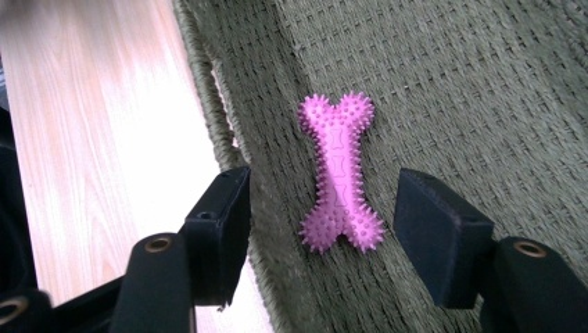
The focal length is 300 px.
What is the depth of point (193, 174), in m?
0.269
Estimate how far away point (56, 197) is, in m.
0.289
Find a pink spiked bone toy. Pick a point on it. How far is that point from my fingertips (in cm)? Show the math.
Where the fingertips would meet: pixel (317, 183), depth ≈ 11.2 cm
Pink spiked bone toy: pixel (341, 214), depth ≈ 20.6 cm
Ahead = object depth - fingertip depth = 20.6 - 11.2 = 9.4 cm
Right of the fingertips ≈ 2.4 cm
Down from the fingertips ≈ 2.6 cm
Total distance = √(ahead² + right² + down²) = √(9.4² + 2.4² + 2.6²) = 10.0 cm
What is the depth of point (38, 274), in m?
0.276
